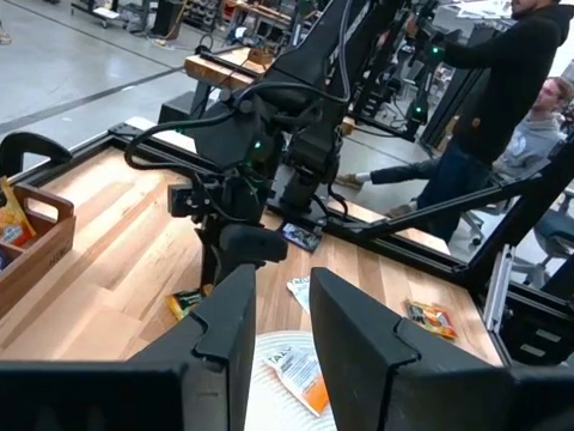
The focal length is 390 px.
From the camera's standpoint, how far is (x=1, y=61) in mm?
2879

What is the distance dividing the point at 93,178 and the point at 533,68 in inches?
65.08

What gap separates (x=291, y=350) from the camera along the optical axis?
17.71 inches

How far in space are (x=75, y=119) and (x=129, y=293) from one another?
2539 millimetres

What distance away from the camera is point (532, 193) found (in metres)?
0.654

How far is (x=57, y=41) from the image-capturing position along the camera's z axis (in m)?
3.723

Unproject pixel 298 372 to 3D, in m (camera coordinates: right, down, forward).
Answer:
(0.012, 0.174, 0.427)

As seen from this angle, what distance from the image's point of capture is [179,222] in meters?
0.582

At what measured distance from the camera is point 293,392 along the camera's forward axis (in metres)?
0.403

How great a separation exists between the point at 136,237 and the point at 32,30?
4466 mm

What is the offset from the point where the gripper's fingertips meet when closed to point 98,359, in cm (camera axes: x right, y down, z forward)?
(-17.8, 11.5, 23.7)

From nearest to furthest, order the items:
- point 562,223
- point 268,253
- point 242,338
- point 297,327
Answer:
point 242,338, point 268,253, point 297,327, point 562,223

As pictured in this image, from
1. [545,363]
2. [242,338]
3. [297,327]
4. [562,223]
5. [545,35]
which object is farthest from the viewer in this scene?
[562,223]

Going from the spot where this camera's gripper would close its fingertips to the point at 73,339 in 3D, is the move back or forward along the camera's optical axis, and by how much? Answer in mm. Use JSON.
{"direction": "forward", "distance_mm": 243}

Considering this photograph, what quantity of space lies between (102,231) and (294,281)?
275 millimetres

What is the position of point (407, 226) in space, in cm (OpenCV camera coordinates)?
(21.2, 2.1, 70.9)

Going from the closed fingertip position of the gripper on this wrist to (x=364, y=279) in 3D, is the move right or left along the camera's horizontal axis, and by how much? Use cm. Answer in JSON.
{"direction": "right", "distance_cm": 12.4}

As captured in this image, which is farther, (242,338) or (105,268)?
(105,268)

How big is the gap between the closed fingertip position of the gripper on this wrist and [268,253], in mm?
270

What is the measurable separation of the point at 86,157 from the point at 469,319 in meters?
0.694

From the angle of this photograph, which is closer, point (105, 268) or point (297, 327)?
point (105, 268)

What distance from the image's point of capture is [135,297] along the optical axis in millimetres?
427

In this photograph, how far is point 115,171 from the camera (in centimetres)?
62.9

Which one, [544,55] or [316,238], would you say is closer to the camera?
[316,238]

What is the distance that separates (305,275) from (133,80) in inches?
137.60

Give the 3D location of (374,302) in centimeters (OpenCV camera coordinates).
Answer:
(1.8, 1.8, 8.3)

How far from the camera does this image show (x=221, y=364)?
5.7cm
